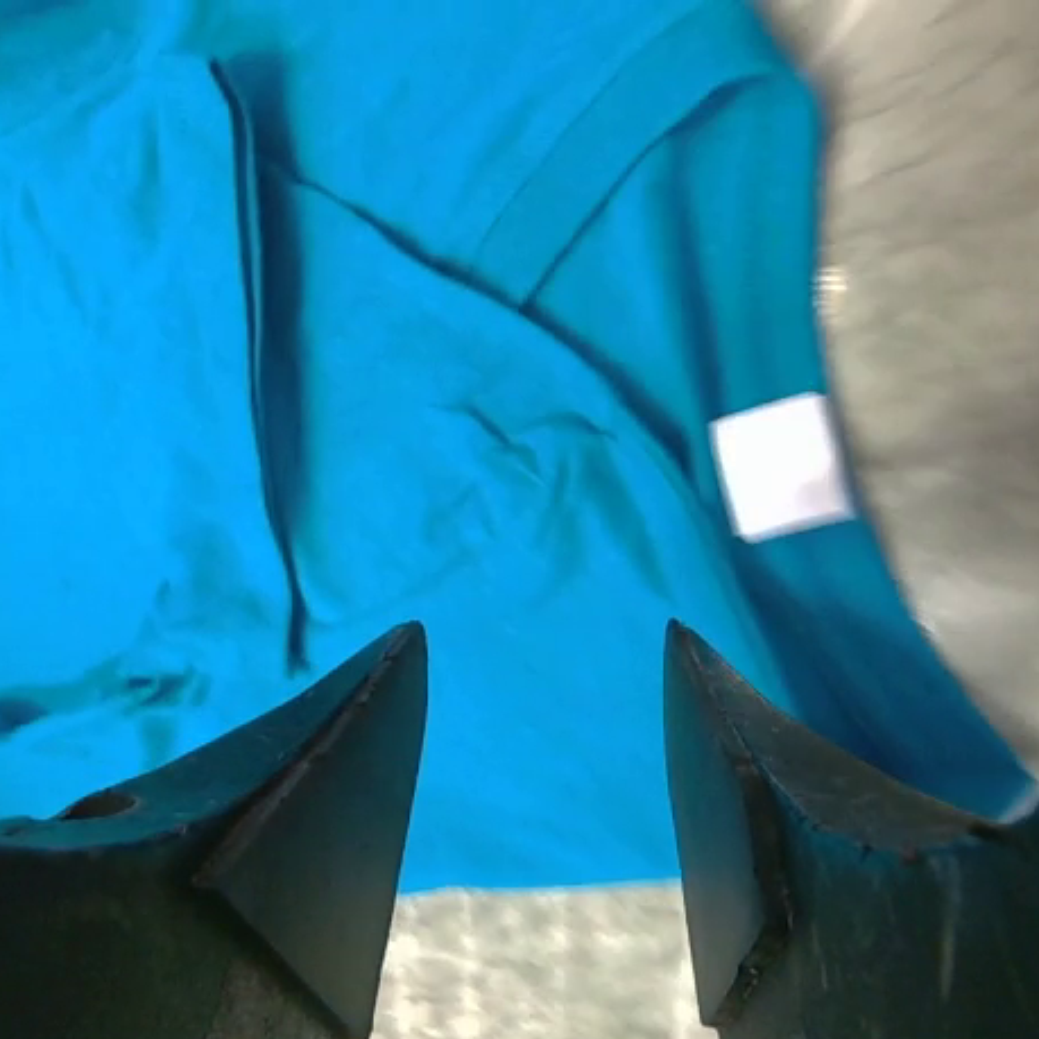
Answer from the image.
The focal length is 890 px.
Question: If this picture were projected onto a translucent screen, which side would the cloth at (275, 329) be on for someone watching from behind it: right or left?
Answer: Right

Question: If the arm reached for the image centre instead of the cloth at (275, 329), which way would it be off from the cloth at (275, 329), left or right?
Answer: Right

